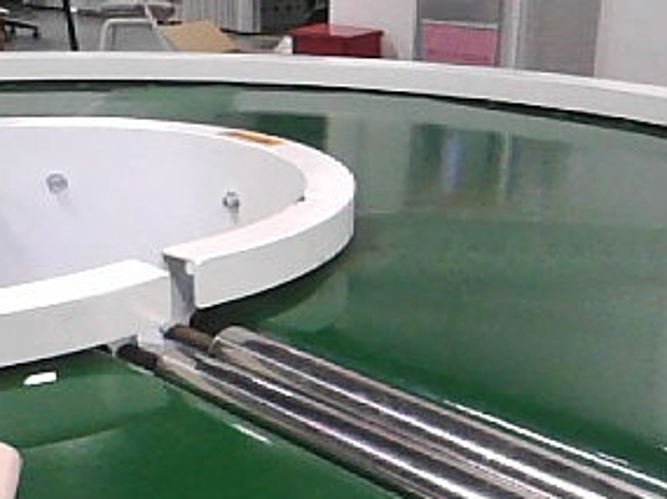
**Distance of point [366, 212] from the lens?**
Looks like 0.995 m.

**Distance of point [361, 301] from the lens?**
Looks like 0.769 m.

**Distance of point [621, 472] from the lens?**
Looks like 0.544 m.

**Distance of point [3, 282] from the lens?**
Looks like 1.153 m.

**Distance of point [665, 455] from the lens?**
Looks like 0.562 m.

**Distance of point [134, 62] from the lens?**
Looks like 1.742 m.

